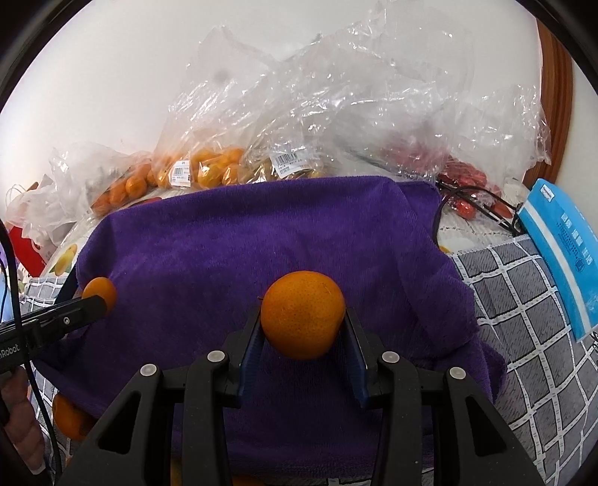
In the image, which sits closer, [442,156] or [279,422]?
[279,422]

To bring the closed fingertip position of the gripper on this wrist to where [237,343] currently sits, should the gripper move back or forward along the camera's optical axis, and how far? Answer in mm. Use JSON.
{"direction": "back", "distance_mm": 44}

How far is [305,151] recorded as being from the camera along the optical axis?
21.6 cm

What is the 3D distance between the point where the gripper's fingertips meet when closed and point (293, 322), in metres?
0.04

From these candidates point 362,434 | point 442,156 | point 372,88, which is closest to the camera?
point 362,434

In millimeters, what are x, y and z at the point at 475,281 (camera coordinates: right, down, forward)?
(136, 21, 144)

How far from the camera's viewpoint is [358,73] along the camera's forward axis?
0.505ft

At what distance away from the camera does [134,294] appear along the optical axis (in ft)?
0.53

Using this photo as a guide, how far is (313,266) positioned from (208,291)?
8.0 cm

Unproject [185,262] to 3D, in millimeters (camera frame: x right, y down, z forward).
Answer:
(-103, 7, 183)

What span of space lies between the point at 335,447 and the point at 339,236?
15.0cm

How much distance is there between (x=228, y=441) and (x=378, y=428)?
0.08 m

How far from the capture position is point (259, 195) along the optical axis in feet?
0.67

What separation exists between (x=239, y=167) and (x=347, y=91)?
0.15 metres

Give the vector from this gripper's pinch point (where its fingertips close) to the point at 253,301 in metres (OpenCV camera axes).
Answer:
(-0.034, -0.005, 0.022)

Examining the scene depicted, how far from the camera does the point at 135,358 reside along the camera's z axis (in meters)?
0.12

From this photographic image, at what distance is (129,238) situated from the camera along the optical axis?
0.21 m

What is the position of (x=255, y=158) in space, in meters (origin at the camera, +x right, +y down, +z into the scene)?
(-0.053, -0.107, 0.237)

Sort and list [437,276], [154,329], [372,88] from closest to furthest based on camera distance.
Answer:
[437,276], [154,329], [372,88]

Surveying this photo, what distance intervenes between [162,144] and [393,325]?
389 millimetres

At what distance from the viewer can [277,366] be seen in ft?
0.39

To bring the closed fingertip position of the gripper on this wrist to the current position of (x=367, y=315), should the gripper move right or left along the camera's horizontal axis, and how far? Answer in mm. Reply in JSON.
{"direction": "right", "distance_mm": 39}

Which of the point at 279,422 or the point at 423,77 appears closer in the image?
the point at 279,422

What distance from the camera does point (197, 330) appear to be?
13.8 centimetres

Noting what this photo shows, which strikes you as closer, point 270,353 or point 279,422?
point 279,422

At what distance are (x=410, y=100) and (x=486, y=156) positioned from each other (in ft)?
0.54

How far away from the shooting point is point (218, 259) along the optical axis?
183 millimetres
